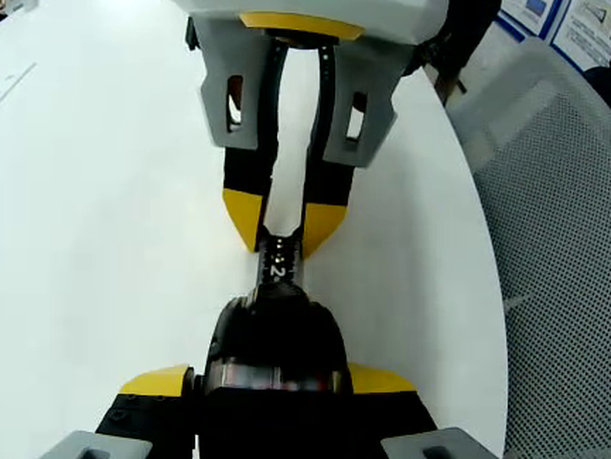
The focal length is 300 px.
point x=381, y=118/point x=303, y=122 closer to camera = point x=381, y=118
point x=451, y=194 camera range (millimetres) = 240
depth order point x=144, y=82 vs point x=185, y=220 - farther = point x=144, y=82
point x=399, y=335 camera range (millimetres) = 174
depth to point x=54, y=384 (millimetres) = 117
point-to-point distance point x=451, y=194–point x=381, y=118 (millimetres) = 156
